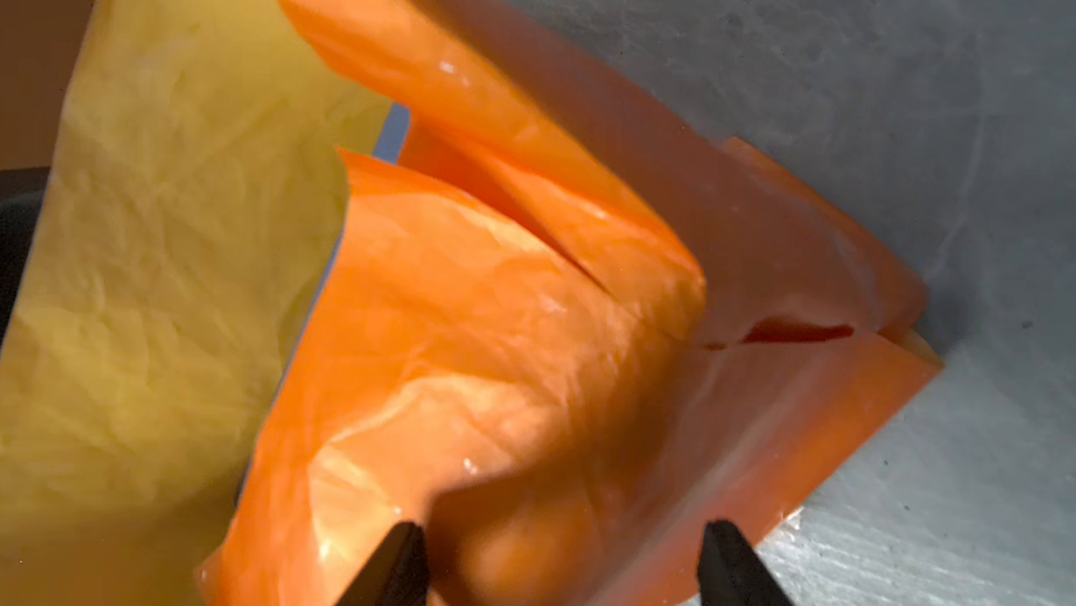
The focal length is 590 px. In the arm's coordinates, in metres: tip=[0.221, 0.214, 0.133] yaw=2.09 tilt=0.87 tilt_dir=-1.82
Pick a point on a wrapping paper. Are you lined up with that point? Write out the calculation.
Wrapping paper: pixel (610, 342)
Where the gripper would land if it went straight down: (564, 555)
Offset right in the image ≈ 0.017 m
Offset up in the image ≈ 0.034 m
Image right, in the arm's axes = (cos(yaw), sin(yaw)) = (cos(2.09), sin(2.09)) = (-0.496, 0.868)
Image up, in the arm's axes = (-sin(yaw), cos(yaw)) = (-0.868, -0.496)
Move = offset right × image right + offset up × image up = 0.017 × (-0.496, 0.868) + 0.034 × (-0.868, -0.496) = (-0.038, -0.002) m
Target = tip + move = (0.221, 0.214) + (-0.038, -0.002) = (0.183, 0.212) m
Distance to move = √((-0.038)² + (-0.002)²) = 0.038 m
Lined up (within 0.02 m)? 0.038 ≥ 0.02, so no
